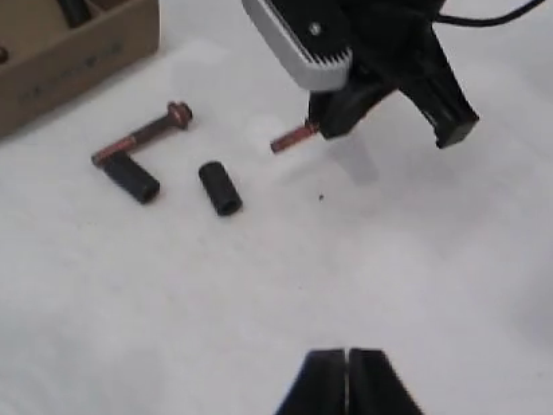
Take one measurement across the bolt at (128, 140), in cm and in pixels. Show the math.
True span ≈ 7.6 cm
Opposite edges: (91, 159), (189, 110)
Span in the image = √((189 - 91)² + (159 - 110)²) = 110 px
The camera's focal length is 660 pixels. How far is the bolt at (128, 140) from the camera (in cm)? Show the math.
Distance = focal length × true span / span in the image = 660 × 7.6 / 110 = 45.6 cm
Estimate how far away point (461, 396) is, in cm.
40.9
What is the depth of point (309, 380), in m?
0.101
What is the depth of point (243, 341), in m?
0.397
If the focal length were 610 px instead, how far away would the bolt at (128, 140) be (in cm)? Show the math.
Distance = focal length × true span / span in the image = 610 × 7.6 / 110 = 42.1 cm
